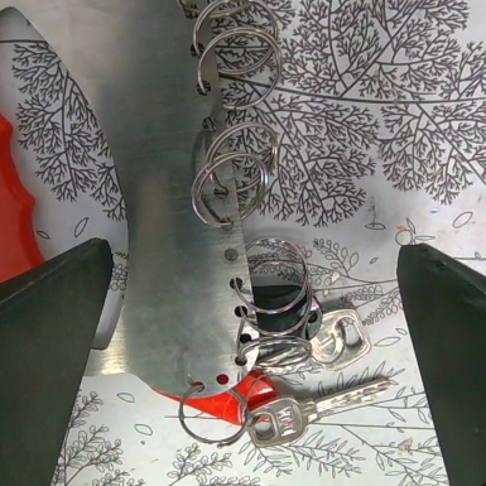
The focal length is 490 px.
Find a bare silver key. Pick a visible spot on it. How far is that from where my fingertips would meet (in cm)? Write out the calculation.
Where the fingertips would meet: pixel (251, 252), depth: about 14.9 cm
Bare silver key: pixel (279, 420), depth: about 17.6 cm
Ahead = object depth - fingertip depth = 17.6 - 14.9 = 2.7 cm
Right of the fingertips: about 0.9 cm
Down from the fingertips: about 6.4 cm
Distance = sqrt(ahead^2 + right^2 + down^2) = sqrt(2.7^2 + 0.9^2 + 6.4^2) = 7.0 cm
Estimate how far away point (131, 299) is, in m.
0.157
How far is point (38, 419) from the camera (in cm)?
10.2
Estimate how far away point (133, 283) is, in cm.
15.5
